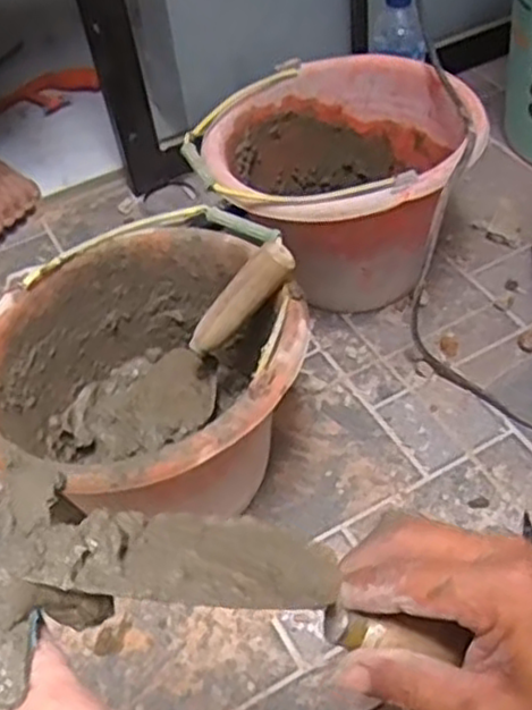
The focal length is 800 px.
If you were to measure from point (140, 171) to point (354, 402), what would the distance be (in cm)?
48.2

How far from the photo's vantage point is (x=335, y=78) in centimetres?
94.2

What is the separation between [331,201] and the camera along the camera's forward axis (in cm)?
76.6

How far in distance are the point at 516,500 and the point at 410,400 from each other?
0.493 feet

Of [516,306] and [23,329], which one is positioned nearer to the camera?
[23,329]

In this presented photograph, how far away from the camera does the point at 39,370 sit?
0.746 metres

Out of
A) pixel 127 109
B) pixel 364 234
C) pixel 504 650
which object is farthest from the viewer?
pixel 127 109

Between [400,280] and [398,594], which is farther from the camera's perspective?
[400,280]

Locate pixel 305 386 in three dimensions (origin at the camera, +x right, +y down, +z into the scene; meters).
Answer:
(0.043, 0.034, 0.864)

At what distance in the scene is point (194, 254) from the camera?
771 mm

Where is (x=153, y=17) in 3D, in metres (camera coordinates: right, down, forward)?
(-0.147, -0.443, 1.063)

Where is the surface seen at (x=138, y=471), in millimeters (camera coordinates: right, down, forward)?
(-91, 84, 581)

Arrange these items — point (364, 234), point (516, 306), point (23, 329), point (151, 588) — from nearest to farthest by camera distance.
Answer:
point (151, 588)
point (23, 329)
point (364, 234)
point (516, 306)

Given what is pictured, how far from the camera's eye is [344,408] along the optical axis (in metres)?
0.840

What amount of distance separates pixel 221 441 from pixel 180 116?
0.677 metres

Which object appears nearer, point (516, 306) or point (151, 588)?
point (151, 588)

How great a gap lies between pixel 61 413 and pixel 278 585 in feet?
1.680

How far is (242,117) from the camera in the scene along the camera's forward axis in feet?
2.985

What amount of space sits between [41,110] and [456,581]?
110.9cm

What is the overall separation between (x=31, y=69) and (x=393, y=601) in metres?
1.321

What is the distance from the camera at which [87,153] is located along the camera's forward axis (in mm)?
1147

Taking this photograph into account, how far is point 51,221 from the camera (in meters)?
1.109

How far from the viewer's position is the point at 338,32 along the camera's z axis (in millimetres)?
1172
